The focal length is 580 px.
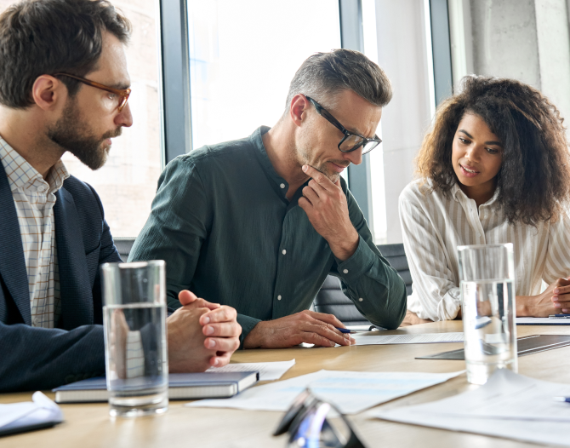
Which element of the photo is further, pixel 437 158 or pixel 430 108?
pixel 430 108

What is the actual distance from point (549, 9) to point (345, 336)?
3.98m

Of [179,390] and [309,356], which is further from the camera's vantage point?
[309,356]

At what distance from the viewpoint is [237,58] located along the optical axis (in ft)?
11.5

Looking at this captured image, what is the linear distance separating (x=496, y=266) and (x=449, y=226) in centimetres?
171

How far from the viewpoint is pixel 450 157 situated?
264 centimetres

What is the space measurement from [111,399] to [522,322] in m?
1.42

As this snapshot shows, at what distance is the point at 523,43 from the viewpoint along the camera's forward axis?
4320 millimetres

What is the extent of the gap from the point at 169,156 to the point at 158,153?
0.43ft

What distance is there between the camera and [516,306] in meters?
2.00

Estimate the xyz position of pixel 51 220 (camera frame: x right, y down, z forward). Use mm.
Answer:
(-553, -9, 1379)

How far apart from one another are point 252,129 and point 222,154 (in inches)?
71.6

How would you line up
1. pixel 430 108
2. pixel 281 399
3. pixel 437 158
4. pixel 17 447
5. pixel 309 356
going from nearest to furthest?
pixel 17 447 < pixel 281 399 < pixel 309 356 < pixel 437 158 < pixel 430 108

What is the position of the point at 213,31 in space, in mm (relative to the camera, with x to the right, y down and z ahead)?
(-407, -1098, 3332)

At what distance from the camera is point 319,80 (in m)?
1.85

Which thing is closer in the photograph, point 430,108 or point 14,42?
point 14,42

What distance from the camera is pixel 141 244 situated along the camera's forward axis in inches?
61.7

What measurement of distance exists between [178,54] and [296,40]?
1.11m

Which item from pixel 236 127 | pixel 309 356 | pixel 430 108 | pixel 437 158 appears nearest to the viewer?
pixel 309 356

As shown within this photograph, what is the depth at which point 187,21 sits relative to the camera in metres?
3.10

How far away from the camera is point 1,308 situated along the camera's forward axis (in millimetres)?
1112

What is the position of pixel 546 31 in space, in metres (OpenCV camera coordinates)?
(1.93, -1.42, 4.30)

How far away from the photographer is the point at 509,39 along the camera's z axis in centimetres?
441
